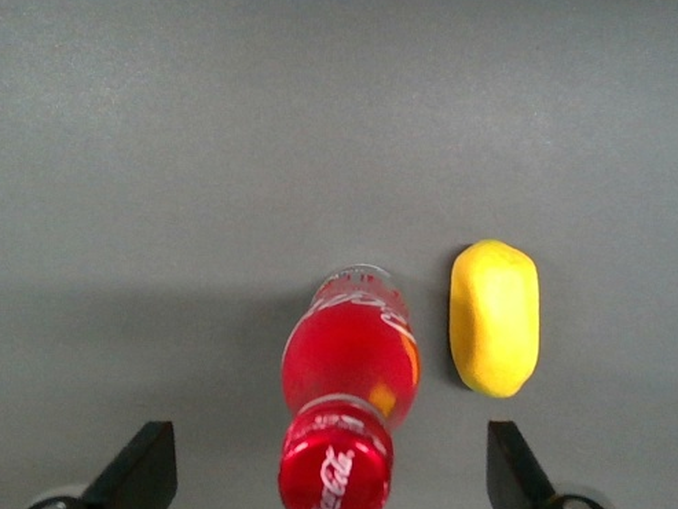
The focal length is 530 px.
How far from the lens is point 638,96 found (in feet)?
0.92

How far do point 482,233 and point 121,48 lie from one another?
0.23 metres

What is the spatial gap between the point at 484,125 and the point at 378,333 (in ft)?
0.52

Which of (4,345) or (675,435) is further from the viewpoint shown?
(4,345)

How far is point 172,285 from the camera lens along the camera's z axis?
1.023ft

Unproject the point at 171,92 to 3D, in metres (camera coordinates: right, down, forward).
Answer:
(-0.094, -0.091, 0.299)

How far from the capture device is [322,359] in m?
0.17

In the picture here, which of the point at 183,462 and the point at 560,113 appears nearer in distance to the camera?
the point at 560,113

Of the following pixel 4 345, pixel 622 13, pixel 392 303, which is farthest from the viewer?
pixel 4 345

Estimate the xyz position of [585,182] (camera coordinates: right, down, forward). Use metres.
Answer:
(0.137, -0.040, 0.289)

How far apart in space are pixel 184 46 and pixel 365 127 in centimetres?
11.0

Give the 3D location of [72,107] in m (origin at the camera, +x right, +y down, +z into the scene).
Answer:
(-0.151, -0.083, 0.304)

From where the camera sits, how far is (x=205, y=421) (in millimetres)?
320

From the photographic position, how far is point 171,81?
29.8 centimetres

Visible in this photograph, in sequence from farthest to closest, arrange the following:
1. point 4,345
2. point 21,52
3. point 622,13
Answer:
point 4,345
point 21,52
point 622,13

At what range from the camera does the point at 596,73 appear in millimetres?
282

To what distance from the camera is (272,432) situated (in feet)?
1.04

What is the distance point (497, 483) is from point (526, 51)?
23.8 centimetres

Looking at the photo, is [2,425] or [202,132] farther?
[2,425]

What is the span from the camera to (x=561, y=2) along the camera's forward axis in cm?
27.9

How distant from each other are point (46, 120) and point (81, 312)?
11.3cm

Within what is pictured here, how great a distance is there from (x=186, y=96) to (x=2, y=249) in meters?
0.14

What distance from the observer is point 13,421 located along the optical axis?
32.9 centimetres
